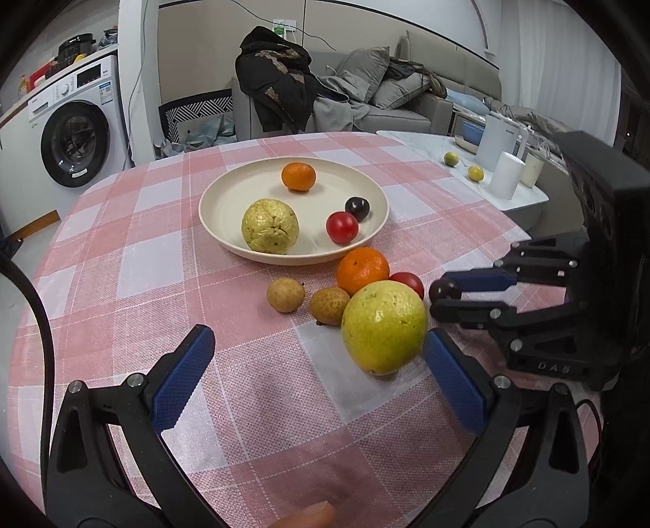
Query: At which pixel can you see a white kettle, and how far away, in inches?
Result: x=498, y=140, 26.0in
